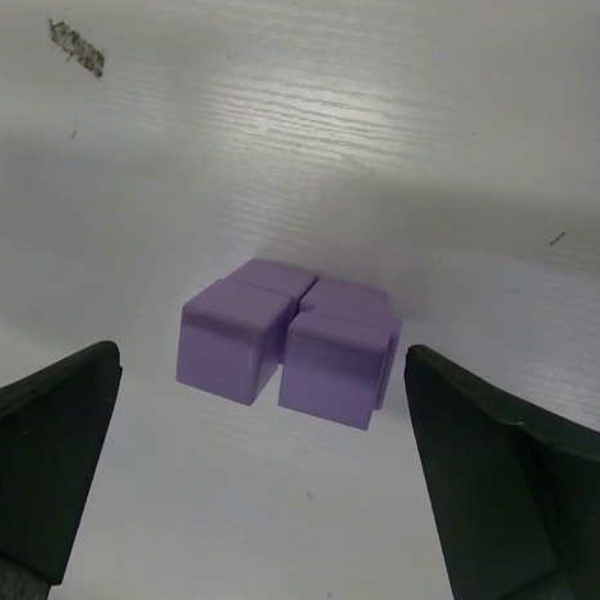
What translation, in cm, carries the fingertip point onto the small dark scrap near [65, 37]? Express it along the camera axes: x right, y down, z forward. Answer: (-8.5, -12.6, 6.1)
